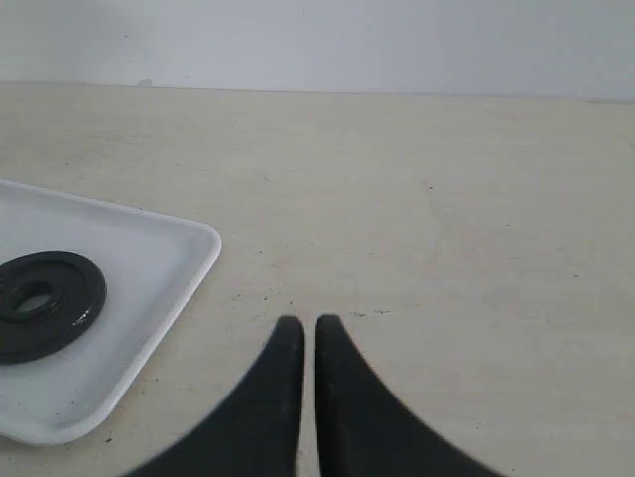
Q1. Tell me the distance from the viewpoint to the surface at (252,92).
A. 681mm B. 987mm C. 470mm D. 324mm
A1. A.

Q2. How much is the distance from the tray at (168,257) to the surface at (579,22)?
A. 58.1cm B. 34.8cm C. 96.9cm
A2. A.

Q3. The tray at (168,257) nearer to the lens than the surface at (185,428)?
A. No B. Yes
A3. A.

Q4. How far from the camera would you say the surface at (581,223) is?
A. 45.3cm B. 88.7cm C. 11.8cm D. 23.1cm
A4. A.

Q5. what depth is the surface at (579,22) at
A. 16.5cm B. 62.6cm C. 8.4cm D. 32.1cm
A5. B.

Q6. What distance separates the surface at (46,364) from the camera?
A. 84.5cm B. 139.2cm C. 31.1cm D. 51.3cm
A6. C.

